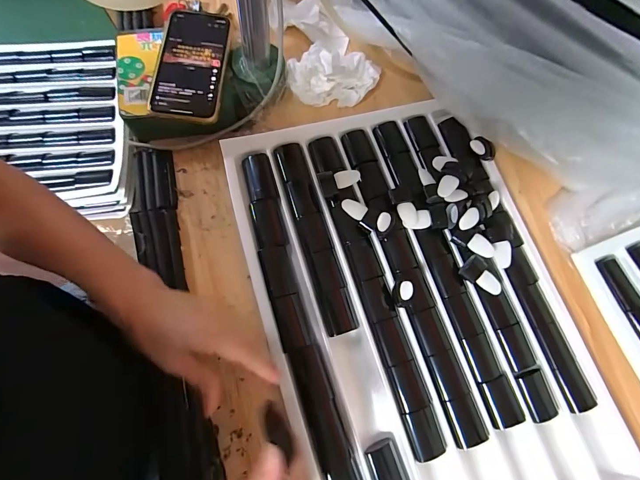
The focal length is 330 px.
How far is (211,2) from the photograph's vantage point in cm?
48.9

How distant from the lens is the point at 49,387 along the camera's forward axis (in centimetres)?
29.3

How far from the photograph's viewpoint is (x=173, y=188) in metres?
0.393

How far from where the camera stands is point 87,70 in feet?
2.138

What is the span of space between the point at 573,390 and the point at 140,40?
644 millimetres

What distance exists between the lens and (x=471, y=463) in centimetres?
37.8

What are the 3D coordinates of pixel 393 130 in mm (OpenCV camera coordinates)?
(96, -143, 436)

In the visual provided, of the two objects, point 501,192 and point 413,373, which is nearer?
point 413,373

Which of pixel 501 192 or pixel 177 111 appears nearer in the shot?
pixel 177 111

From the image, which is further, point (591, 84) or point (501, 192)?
point (501, 192)

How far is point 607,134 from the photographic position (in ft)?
0.966

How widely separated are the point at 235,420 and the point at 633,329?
0.452 m

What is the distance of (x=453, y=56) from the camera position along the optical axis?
363mm

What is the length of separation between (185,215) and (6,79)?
588mm

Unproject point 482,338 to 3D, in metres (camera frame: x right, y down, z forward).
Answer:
(0.179, 0.108, 0.362)

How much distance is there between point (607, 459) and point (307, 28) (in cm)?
63.4

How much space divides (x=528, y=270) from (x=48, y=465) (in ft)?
1.685

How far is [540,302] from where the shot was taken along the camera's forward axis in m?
0.391

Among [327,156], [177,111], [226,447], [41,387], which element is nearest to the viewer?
[41,387]

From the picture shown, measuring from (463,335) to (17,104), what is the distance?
855 millimetres

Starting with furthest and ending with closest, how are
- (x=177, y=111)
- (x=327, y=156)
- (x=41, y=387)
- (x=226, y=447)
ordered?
1. (x=327, y=156)
2. (x=177, y=111)
3. (x=226, y=447)
4. (x=41, y=387)

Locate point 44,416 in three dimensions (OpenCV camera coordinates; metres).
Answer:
(-0.239, 0.153, 0.286)

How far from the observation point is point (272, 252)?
14.72 inches
